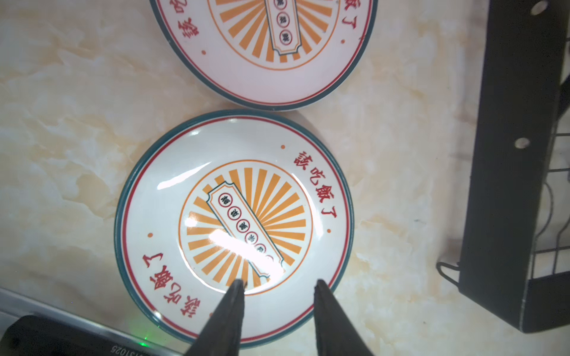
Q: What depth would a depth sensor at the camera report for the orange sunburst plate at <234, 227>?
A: About 19.1 cm
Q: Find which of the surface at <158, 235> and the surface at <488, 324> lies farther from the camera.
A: The surface at <488, 324>
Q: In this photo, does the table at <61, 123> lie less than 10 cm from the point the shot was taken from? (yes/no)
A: No
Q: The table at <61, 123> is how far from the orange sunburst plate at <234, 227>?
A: About 15.7 cm
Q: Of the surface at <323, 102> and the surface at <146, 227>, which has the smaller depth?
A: The surface at <146, 227>
